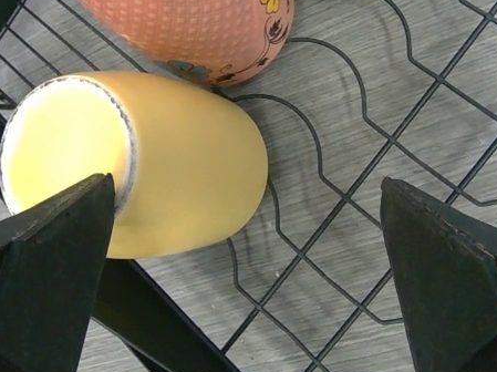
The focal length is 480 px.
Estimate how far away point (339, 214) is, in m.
0.252
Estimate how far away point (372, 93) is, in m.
0.251
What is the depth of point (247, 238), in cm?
26.8
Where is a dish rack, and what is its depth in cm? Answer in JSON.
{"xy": [341, 140], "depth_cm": 25.3}
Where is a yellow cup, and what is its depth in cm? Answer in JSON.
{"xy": [128, 124], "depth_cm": 15.1}
